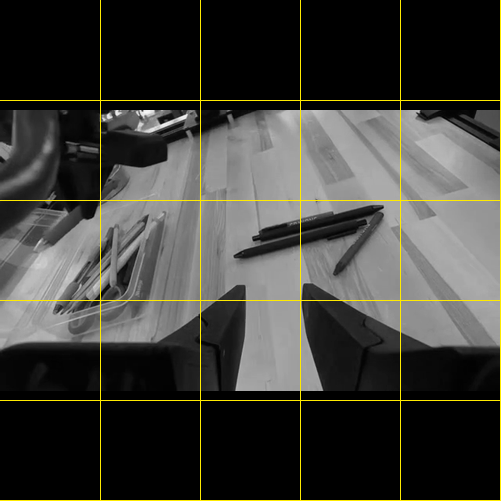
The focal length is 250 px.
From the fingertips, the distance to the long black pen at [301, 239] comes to 17.1 centimetres.
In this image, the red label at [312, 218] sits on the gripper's right.
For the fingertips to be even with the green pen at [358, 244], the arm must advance 13.7 centimetres.
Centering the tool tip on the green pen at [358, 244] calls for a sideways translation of 9.2 centimetres to the right.
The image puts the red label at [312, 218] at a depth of 28.8 centimetres.
